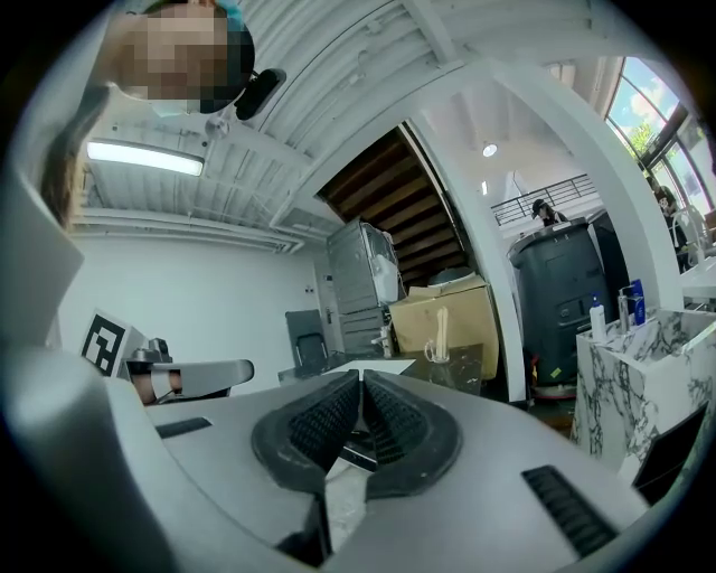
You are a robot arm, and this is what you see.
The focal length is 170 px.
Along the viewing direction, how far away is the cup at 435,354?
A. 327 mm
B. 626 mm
B.
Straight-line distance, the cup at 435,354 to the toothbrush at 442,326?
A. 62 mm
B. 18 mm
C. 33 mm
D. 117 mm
D.
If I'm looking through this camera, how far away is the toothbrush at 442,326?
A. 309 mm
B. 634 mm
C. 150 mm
B.
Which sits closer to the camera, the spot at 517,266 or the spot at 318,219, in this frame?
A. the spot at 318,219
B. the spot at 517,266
B.
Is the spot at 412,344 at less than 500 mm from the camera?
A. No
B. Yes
A.
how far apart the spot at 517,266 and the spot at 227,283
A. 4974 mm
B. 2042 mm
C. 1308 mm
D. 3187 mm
D.
